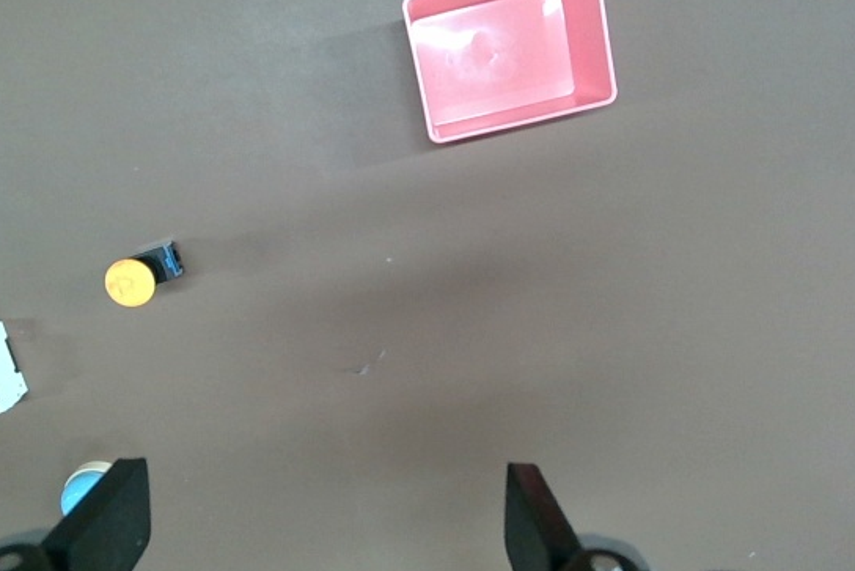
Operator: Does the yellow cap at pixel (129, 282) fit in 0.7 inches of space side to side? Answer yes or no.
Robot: no
